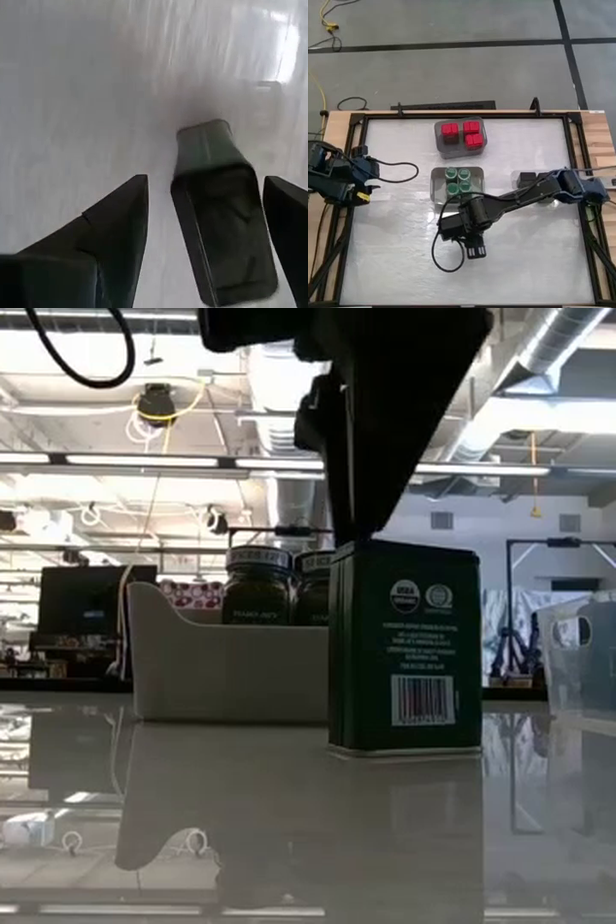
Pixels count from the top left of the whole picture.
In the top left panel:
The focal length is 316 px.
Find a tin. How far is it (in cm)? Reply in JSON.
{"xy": [220, 214], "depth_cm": 10.8}
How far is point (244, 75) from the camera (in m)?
0.184
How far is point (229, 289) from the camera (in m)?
0.109
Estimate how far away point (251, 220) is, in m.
0.107
